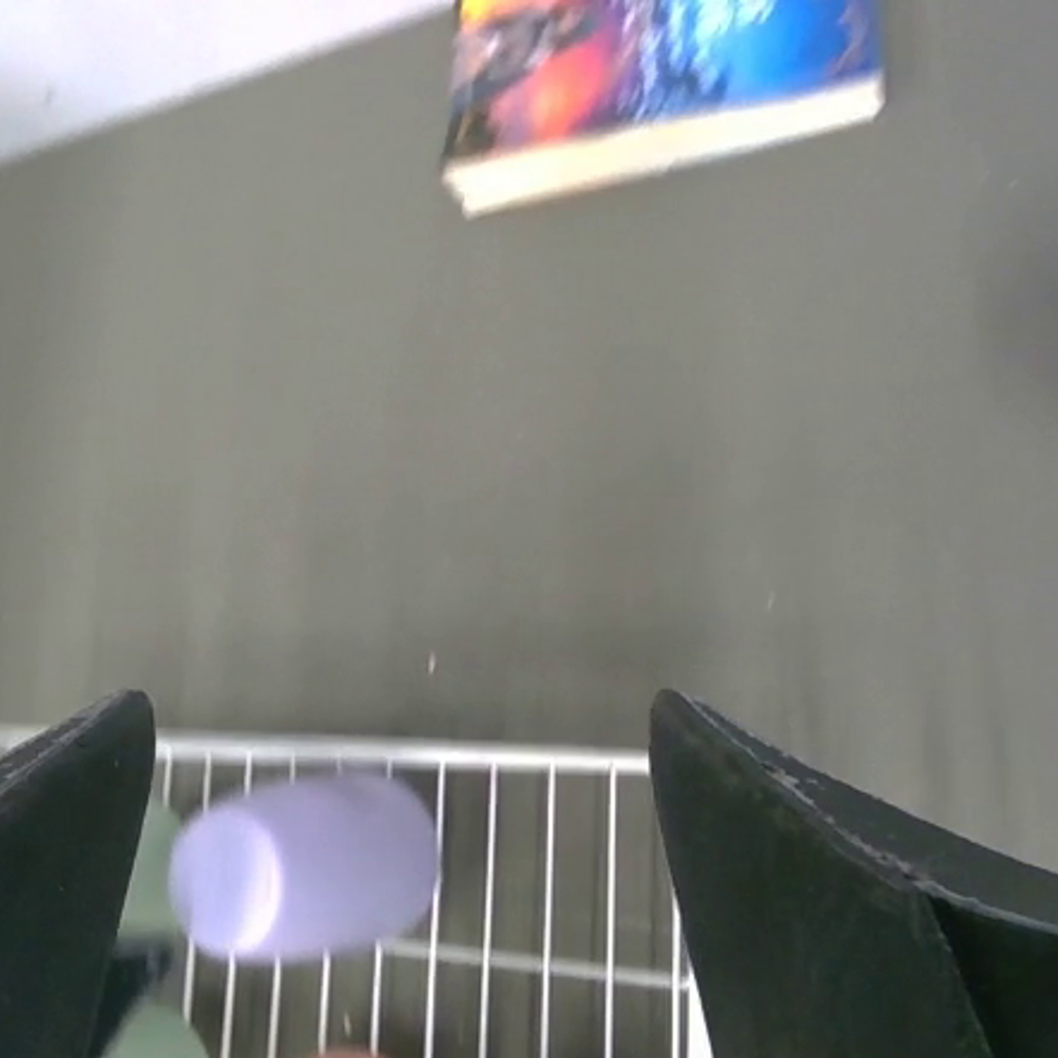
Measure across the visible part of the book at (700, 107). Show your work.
Real size ≈ 21.6 cm
Edges: (453, 107), (882, 107)
Size in pixels = 882 − 453 = 429 px
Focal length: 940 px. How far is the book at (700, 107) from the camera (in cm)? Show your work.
Depth = focal length × real size / size in pixels = 940 × 21.6 / 429 = 47.3 cm
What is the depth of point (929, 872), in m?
0.080
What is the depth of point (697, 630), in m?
0.432
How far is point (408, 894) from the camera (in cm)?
40.5
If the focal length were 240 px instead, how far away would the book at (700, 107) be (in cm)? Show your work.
Depth = focal length × real size / size in pixels = 240 × 21.6 / 429 = 12.1 cm
